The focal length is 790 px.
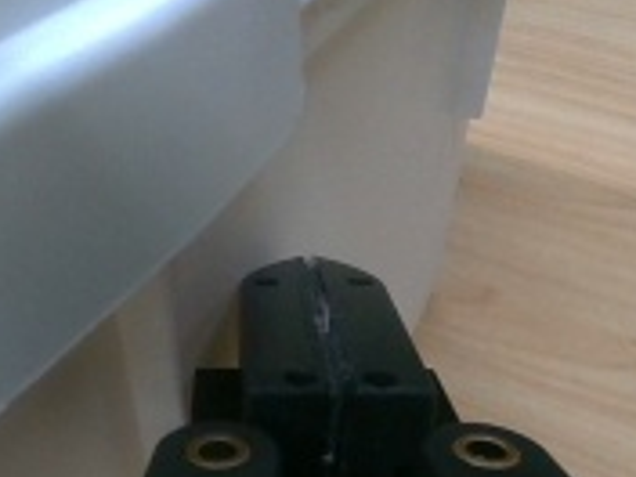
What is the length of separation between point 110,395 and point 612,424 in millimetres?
144

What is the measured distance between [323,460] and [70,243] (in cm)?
3.5

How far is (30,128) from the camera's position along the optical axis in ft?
0.180

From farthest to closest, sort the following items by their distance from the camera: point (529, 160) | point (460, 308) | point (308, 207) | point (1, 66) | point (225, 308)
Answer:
point (529, 160) → point (460, 308) → point (308, 207) → point (225, 308) → point (1, 66)

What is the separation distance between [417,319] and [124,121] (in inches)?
6.19

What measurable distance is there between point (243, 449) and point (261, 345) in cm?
1.6

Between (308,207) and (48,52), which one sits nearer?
(48,52)

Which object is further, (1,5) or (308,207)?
(308,207)

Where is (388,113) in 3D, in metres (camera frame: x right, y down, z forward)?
(0.012, -0.023, 0.149)

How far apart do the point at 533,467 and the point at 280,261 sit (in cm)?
4.9

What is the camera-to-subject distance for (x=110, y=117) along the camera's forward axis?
62 millimetres

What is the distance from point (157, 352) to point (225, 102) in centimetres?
3.0

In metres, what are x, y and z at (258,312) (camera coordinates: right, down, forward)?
(-0.007, 0.009, 0.092)

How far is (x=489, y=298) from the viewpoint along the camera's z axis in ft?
0.732

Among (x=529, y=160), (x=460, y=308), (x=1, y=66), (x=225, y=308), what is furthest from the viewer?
(x=529, y=160)

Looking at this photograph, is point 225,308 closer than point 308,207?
Yes

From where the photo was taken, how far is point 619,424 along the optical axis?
19.1cm

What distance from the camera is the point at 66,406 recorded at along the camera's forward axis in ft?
0.255

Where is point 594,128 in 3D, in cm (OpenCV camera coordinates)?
(9.5, -3.8, 29.1)

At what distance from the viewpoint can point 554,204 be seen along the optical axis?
0.257 m

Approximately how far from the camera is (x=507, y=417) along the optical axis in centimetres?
19.1

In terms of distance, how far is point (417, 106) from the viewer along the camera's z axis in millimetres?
169

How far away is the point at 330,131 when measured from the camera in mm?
119
